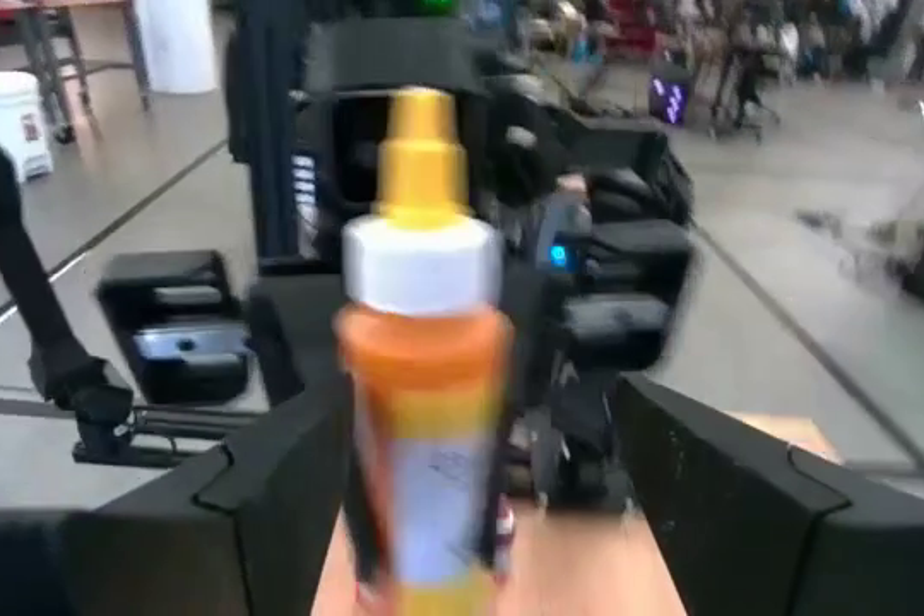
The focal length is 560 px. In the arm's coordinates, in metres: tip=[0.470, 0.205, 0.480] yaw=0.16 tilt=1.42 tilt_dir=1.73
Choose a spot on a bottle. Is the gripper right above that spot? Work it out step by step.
Bottle: at (421, 377)
Where the gripper would land: (477, 521)
Offset right in the image ≈ -0.015 m
Offset up in the image ≈ 0.002 m
Image right, in the arm's axes = (cos(yaw), sin(yaw)) = (cos(0.16), sin(0.16)) = (0.987, 0.159)
Image up, in the arm's axes = (-sin(yaw), cos(yaw)) = (-0.159, 0.987)
Move = offset right × image right + offset up × image up = -0.015 × (0.987, 0.159) + 0.002 × (-0.159, 0.987) = (-0.015, 0.000) m
Target = tip + move = (0.470, 0.205) + (-0.015, 0.000) = (0.455, 0.205) m
Length of the move = √((-0.015)² + 0.000²) = 0.015 m
Lined up (within 0.02 m)? 0.015 < 0.02, so yes
